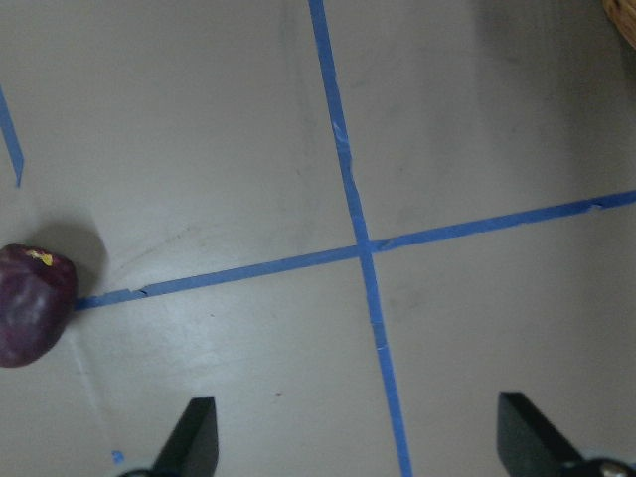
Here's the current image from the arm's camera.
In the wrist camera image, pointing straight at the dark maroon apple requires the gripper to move up.
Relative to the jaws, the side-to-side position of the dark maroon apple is 21.0 cm left.
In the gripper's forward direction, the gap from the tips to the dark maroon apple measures 16.3 cm.
